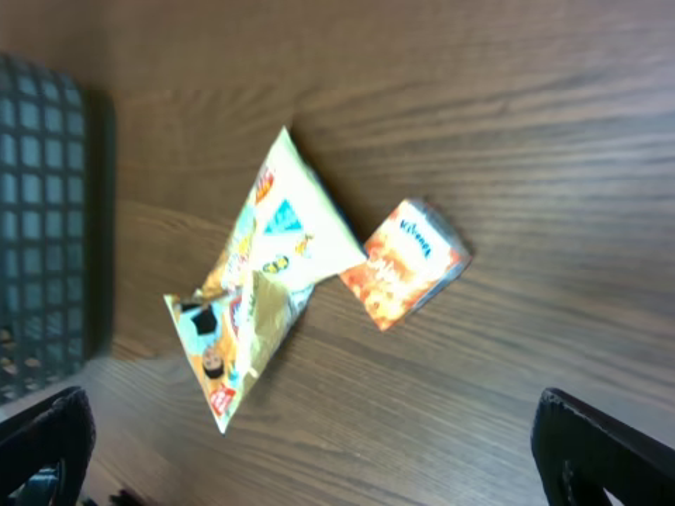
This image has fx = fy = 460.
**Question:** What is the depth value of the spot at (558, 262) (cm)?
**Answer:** about 26.6 cm

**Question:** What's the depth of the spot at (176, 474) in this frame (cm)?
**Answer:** about 48.6 cm

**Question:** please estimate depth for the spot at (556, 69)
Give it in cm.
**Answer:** about 26.0 cm

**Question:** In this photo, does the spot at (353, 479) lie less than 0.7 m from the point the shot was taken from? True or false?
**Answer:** true

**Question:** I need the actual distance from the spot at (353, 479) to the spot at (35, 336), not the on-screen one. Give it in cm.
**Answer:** about 35.3 cm

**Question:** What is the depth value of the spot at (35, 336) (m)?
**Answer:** about 0.455 m

